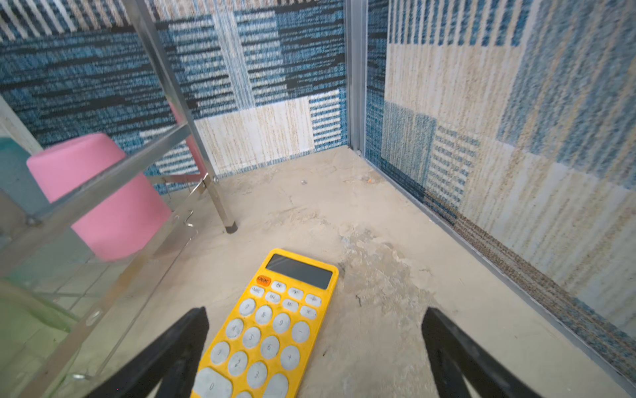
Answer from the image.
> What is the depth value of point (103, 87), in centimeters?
Somewhere near 36.2 centimeters.
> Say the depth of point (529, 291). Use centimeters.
Approximately 25.6 centimeters.
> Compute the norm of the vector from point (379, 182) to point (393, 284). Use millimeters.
About 183 millimeters, straight-line.
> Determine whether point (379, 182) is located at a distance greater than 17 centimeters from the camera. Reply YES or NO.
YES
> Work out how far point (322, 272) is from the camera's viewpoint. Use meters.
Maybe 0.237 meters.
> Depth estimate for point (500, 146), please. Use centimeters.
24.6 centimeters.
